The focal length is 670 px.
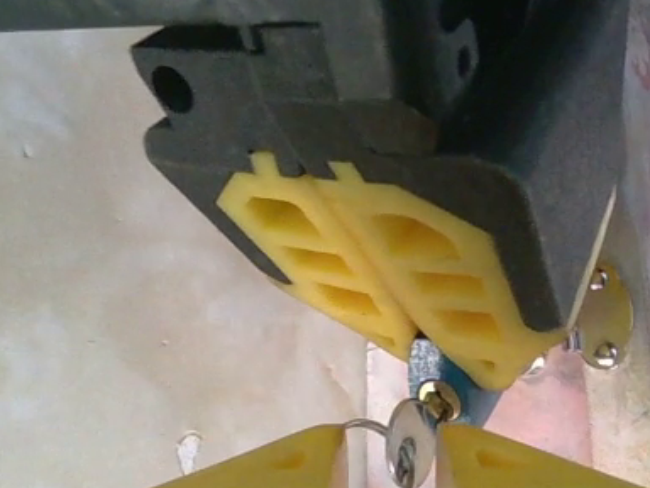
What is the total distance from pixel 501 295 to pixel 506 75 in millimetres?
27

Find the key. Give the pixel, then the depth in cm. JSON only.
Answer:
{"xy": [407, 453], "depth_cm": 11.6}

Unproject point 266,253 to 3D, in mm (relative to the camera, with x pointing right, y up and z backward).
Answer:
(-8, -1, -100)

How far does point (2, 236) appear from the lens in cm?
13.7

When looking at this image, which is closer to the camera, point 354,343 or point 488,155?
point 488,155

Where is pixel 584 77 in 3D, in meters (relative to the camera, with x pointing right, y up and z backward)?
(0.032, 0.020, -0.078)

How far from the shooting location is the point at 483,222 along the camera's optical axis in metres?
0.07

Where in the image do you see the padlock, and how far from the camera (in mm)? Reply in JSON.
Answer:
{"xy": [461, 392], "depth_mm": 113}

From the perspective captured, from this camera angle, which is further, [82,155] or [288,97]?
[82,155]

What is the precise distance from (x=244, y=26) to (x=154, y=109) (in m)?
0.11

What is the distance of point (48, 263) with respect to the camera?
14.2 cm

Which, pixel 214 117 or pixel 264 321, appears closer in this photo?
pixel 214 117

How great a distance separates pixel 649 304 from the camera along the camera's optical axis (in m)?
0.14

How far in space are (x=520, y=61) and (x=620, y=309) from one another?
76 mm

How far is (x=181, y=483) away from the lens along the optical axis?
0.249 ft

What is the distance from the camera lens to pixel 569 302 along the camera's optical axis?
86 millimetres

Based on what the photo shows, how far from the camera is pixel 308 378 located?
7.11 inches

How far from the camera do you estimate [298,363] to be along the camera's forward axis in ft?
0.59

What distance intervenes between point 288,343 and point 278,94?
0.12 meters
